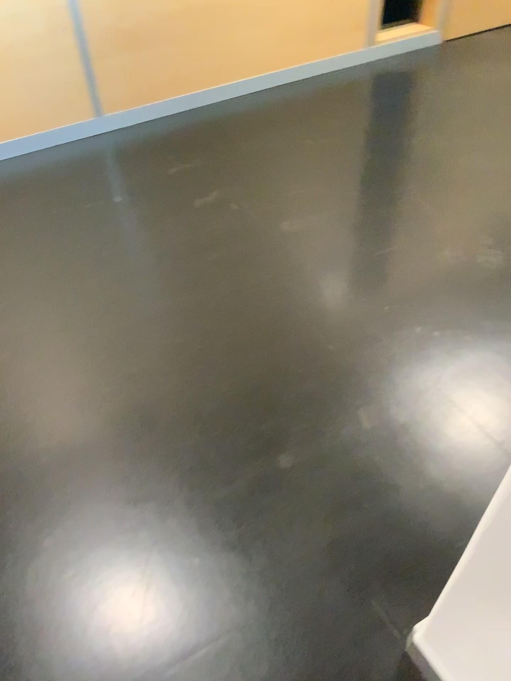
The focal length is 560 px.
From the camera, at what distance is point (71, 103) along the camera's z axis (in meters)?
2.67

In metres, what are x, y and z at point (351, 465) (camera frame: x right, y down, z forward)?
(0.25, 0.34, 1.46)

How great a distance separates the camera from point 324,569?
127 cm

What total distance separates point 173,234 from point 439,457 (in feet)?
4.28

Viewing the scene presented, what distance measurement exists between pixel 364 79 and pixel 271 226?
1546 millimetres

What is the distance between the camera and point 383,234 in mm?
2160

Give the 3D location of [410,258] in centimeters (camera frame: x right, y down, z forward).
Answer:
(57, -27, 206)

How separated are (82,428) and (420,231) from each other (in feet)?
4.68

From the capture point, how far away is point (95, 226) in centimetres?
226

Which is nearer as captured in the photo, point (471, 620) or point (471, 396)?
point (471, 620)

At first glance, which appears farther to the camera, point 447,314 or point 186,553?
point 447,314

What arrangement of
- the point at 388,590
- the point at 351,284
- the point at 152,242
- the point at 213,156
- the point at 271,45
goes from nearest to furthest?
the point at 388,590 → the point at 351,284 → the point at 152,242 → the point at 213,156 → the point at 271,45

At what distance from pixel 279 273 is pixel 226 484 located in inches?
33.3

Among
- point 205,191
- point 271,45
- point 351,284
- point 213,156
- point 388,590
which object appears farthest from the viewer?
point 271,45

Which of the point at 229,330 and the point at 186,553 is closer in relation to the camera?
the point at 186,553

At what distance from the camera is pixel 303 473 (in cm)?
145

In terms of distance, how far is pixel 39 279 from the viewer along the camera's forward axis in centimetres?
203

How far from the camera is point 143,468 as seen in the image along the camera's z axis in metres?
1.47

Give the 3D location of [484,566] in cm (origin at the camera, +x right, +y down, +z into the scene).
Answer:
(34, 34, 82)

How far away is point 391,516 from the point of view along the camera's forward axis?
1.35m

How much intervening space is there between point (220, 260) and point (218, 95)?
1364 mm

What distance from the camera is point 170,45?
9.04 feet

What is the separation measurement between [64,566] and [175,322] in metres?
0.82
